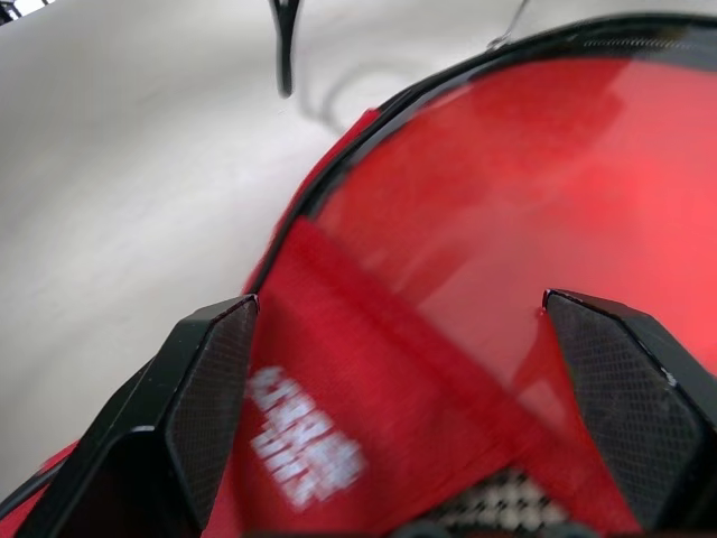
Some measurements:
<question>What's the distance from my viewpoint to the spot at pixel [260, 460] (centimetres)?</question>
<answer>It's about 9.7 centimetres away.</answer>
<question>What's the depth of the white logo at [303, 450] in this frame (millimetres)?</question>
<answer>Maybe 97 millimetres.</answer>
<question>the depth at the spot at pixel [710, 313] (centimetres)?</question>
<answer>Its depth is about 10.2 centimetres.</answer>
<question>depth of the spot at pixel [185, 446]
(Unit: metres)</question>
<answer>Roughly 0.064 metres.</answer>
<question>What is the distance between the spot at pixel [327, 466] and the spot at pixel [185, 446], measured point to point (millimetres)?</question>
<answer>They're about 40 millimetres apart.</answer>
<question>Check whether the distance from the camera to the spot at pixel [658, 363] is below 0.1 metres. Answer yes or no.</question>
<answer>Yes.</answer>
